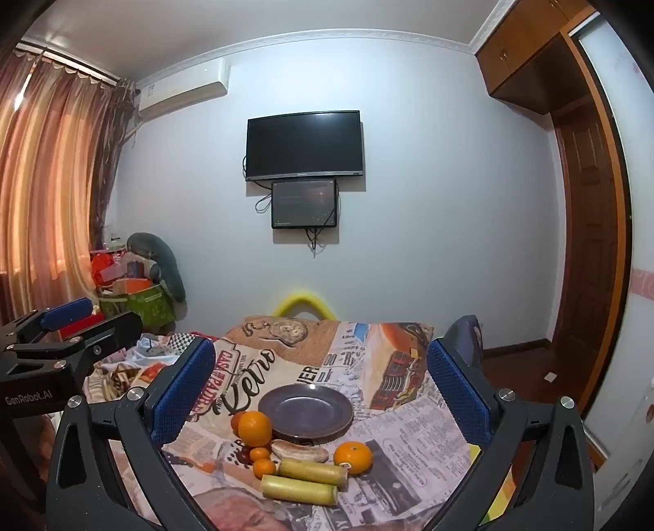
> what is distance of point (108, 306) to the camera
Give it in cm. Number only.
125.7
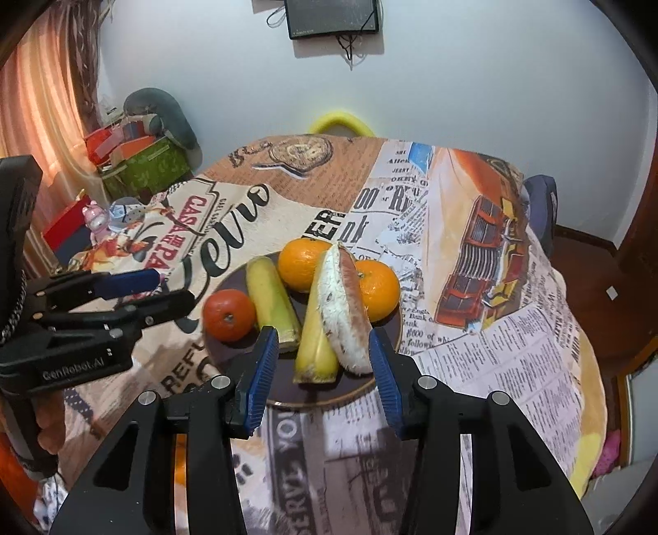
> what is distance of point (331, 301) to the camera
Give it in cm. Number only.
16.9
